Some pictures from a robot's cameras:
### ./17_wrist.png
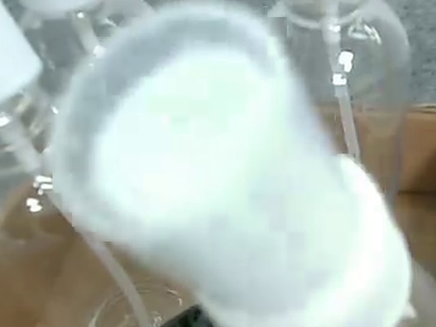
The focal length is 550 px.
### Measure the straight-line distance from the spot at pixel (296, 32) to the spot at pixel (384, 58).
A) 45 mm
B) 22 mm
B

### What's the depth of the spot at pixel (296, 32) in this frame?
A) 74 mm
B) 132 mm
B

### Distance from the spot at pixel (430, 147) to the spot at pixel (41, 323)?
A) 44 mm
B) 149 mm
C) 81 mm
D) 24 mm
B

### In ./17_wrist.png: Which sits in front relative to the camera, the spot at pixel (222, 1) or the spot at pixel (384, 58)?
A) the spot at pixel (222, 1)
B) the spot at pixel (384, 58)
B

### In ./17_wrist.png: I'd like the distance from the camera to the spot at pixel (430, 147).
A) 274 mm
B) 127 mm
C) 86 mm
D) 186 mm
D

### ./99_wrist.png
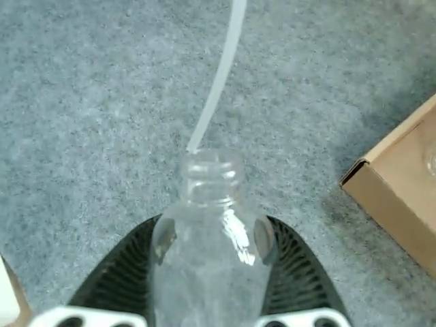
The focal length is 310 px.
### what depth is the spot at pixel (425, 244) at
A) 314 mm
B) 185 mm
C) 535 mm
B

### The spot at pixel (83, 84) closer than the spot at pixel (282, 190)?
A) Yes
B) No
B

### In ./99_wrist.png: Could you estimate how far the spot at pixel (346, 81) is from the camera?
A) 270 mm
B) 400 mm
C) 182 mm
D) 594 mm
A

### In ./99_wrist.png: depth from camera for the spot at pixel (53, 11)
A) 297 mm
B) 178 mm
A

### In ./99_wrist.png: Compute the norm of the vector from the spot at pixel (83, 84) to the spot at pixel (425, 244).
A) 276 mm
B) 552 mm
A

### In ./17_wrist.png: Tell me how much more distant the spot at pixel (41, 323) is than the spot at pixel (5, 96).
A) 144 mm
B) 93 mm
B

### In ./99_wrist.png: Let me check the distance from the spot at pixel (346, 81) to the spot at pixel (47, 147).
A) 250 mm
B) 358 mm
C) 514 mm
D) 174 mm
A

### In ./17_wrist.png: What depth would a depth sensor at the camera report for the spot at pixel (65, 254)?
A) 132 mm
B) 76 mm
A

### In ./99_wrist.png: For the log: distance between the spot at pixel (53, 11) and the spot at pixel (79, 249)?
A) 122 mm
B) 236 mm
B

